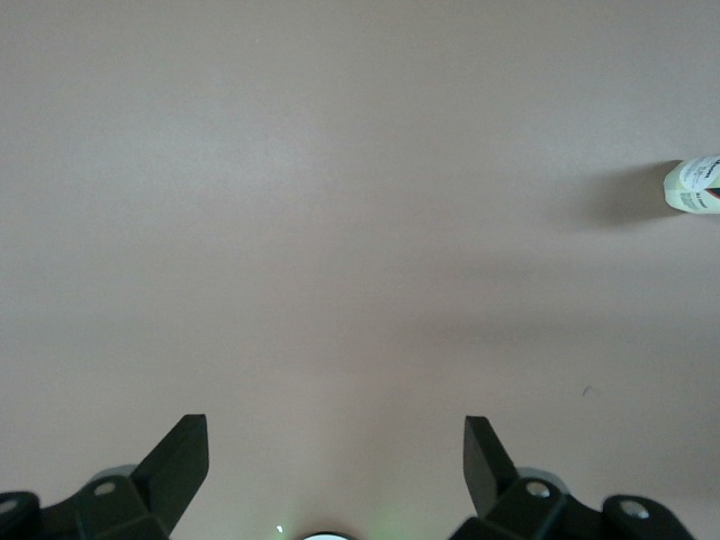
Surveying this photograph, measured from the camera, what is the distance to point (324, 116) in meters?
0.587

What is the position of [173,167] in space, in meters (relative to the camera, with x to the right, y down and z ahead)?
(-0.263, -0.150, 0.602)

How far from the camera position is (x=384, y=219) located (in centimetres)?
60.9

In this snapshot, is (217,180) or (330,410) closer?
(217,180)

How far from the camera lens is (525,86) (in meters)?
0.577

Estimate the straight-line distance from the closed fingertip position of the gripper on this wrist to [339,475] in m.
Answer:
0.569

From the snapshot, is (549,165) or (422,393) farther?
(422,393)

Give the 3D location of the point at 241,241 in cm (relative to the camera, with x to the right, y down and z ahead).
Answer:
(-17.3, -4.7, 61.7)

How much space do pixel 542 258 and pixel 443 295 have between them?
0.148m

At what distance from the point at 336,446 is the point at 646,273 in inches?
20.39

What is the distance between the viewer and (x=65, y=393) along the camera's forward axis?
2.163 ft

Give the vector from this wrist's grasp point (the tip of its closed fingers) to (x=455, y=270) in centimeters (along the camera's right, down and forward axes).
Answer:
(14.0, -6.8, 45.4)

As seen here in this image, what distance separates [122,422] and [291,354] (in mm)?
289

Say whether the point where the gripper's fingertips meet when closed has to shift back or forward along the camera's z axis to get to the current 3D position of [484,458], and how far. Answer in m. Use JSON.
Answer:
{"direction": "back", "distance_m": 0.041}

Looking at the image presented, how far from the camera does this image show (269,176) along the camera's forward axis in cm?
60.1

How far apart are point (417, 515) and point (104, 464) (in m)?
0.500

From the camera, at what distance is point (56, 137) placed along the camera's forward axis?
0.598 meters

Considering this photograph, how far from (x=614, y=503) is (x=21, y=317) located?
0.783 metres

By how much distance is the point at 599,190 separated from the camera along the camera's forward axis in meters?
0.598

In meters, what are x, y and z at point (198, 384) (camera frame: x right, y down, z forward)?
(-0.248, 0.164, 0.653)

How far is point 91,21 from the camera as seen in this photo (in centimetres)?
57.2

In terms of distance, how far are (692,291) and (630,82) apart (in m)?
0.306

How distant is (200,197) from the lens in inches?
23.93

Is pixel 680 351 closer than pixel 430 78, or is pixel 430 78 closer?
pixel 430 78

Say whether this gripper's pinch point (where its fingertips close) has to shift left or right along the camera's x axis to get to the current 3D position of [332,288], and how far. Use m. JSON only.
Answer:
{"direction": "left", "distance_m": 0.034}
